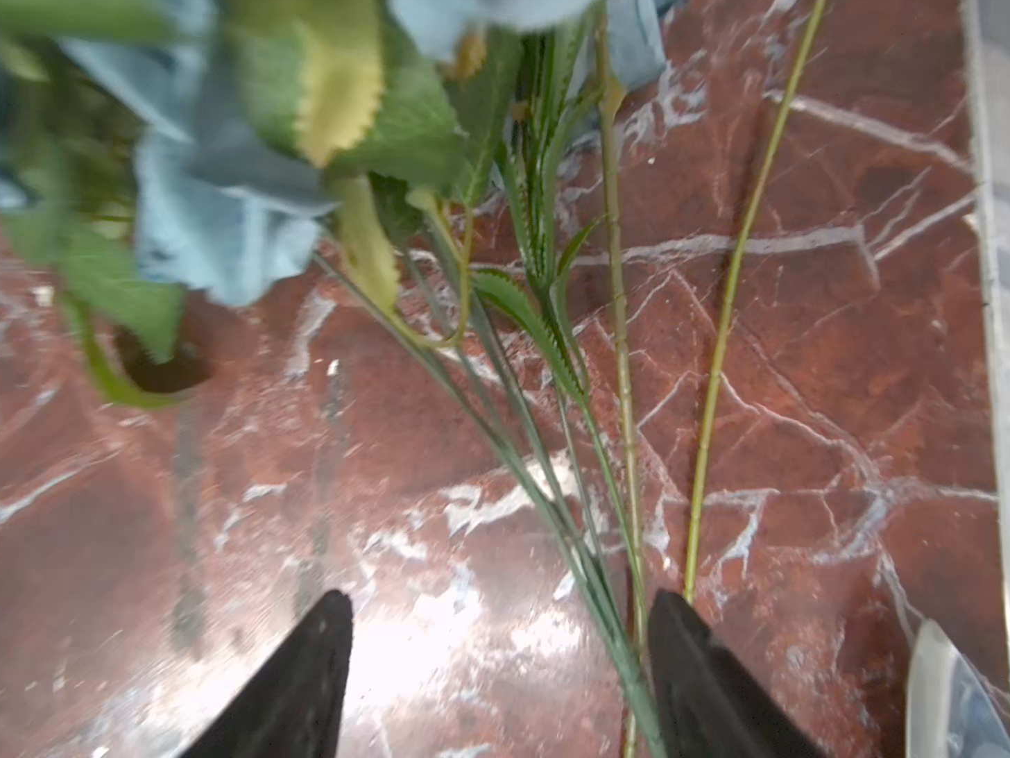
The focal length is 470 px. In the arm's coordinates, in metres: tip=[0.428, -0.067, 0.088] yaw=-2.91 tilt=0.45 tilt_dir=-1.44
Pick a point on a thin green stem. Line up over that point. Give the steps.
Thin green stem: at (806, 48)
Spot straight below the gripper: (490, 486)
Gap right in the picture ≈ 0.113 m
Gap up in the picture ≈ 0.150 m
Picture right, in the arm's axes = (cos(yaw), sin(yaw)) = (cos(-2.91), sin(-2.91)) = (-0.973, -0.230)
Picture up, in the arm's axes = (-sin(yaw), cos(yaw)) = (0.230, -0.973)
Move = gap right * picture right + gap up * picture up = 0.113 * (-0.973, -0.230) + 0.150 * (0.230, -0.973) = (-0.075, -0.172) m
Target = tip + move = (0.428, -0.067) + (-0.075, -0.172) = (0.353, -0.239) m
Distance to move = sqrt((-0.075)^2 + (-0.172)^2) = 0.188 m
Lined up before moving (within 0.02 m)? 0.188 >= 0.02, so no
